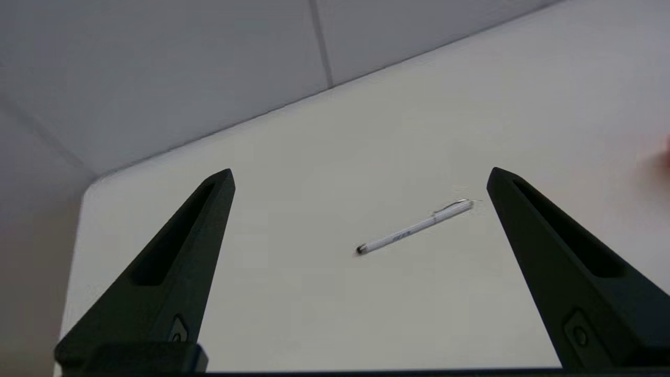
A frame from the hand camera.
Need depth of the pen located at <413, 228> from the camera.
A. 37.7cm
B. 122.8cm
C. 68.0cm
A
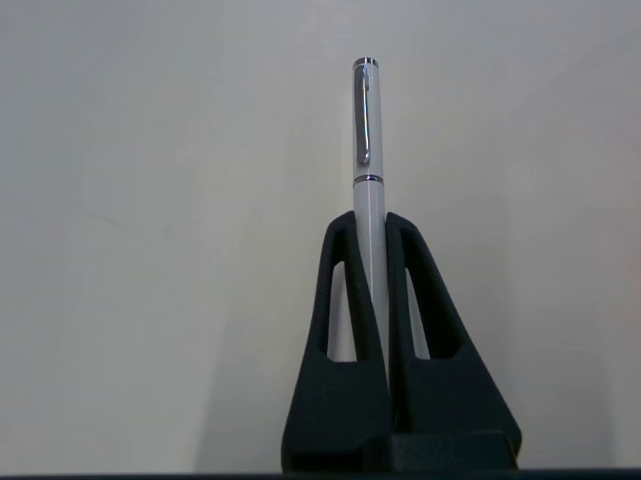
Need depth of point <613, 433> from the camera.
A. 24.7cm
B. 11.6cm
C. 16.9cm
B
